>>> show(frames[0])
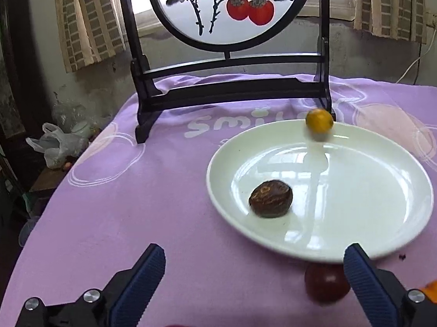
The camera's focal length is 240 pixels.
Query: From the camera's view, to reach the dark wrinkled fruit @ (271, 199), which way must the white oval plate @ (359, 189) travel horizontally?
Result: Left
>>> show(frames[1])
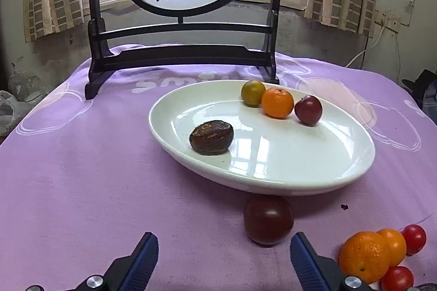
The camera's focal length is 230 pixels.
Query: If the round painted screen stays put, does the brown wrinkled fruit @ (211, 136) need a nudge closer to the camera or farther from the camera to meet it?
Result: Farther
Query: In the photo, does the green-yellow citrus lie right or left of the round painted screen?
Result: Right
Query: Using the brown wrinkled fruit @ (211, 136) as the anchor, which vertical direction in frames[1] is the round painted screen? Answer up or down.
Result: Up
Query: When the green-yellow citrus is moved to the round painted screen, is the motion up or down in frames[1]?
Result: Up
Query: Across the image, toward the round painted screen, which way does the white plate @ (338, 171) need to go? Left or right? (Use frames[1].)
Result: Left
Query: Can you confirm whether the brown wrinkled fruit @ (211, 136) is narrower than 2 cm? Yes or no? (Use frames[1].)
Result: No
